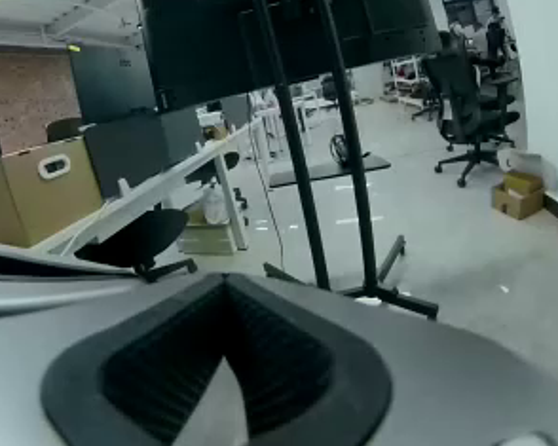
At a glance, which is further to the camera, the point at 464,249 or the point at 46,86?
the point at 46,86

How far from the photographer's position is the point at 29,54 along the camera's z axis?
2.50 metres

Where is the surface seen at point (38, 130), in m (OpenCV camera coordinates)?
(-3.201, -1.061, 2.867)

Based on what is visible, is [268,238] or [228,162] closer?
[268,238]

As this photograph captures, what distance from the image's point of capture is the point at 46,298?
3.12 inches

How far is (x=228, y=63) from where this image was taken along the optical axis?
0.94 m

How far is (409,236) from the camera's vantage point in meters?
1.68

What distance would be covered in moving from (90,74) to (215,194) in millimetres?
1096

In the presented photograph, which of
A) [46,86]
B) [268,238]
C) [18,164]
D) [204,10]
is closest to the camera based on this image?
[18,164]

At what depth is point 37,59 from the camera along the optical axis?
8.617 feet

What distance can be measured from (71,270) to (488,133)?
244.1 cm

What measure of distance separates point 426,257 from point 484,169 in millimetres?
1247

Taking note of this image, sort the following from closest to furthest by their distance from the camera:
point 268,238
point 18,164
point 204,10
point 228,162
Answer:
point 18,164 < point 204,10 < point 268,238 < point 228,162

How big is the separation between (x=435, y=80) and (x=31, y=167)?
249.5 cm

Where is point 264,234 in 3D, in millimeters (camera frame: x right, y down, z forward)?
(-100, 83, 2101)

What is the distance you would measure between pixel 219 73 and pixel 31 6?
10.998 ft

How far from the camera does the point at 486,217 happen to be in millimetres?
1596

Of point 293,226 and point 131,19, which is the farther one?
point 131,19

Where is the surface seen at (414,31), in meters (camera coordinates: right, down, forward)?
(0.542, -0.670, 0.882)

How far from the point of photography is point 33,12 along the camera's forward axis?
2023 millimetres

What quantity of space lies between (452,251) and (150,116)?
1569mm

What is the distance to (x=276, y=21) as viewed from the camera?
0.86 m

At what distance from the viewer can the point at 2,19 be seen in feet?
6.06
